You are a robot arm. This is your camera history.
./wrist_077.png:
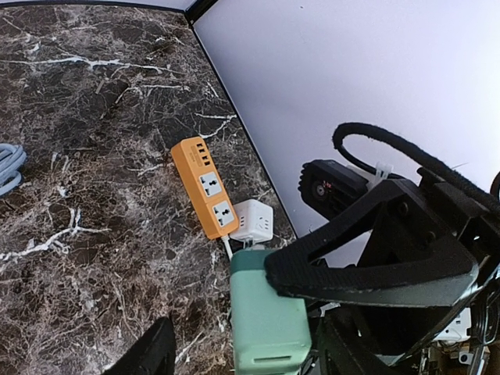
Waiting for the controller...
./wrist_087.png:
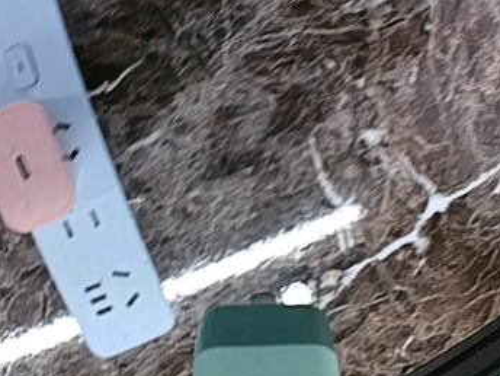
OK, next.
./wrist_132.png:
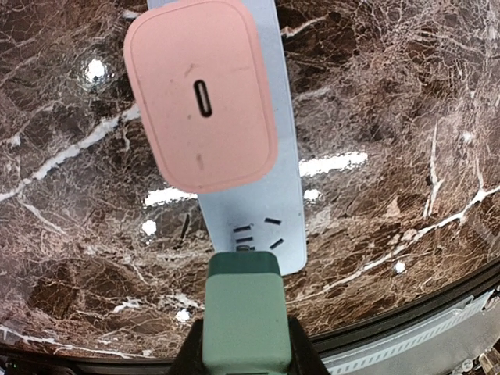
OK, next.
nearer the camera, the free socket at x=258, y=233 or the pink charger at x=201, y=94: the pink charger
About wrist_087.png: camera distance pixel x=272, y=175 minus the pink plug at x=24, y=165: 105 mm
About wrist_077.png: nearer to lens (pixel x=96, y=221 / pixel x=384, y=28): pixel x=96, y=221
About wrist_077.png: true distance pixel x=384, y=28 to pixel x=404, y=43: 48 mm
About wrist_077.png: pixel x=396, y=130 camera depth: 460 mm
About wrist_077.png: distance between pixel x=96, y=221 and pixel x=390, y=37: 574 mm
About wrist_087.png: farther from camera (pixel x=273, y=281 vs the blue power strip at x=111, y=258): pixel x=273, y=281
